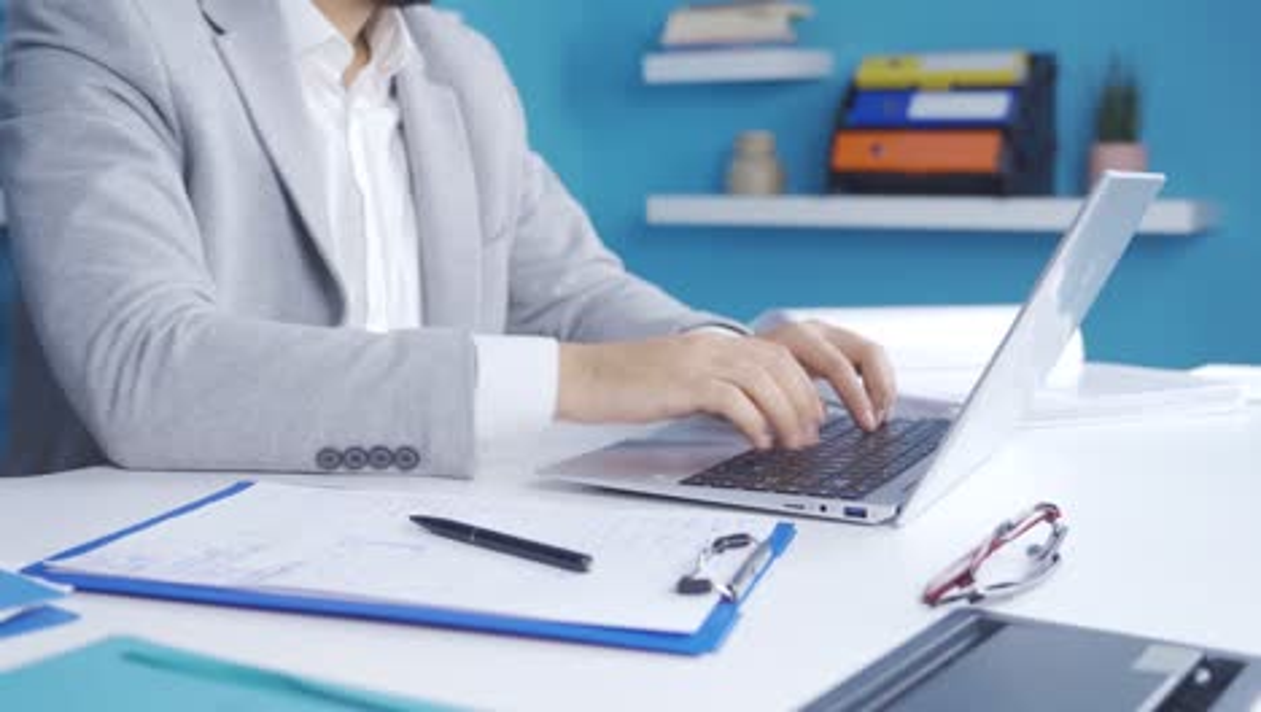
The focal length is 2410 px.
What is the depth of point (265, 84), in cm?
158.6
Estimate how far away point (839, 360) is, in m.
1.452
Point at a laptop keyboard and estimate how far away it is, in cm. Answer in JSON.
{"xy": [831, 462], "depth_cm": 133.7}
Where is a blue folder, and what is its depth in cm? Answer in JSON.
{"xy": [397, 613], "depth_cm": 103.1}
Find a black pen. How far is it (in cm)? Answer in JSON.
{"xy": [507, 543], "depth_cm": 112.2}
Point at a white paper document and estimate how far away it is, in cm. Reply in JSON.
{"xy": [429, 562], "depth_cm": 110.5}
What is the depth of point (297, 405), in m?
1.328
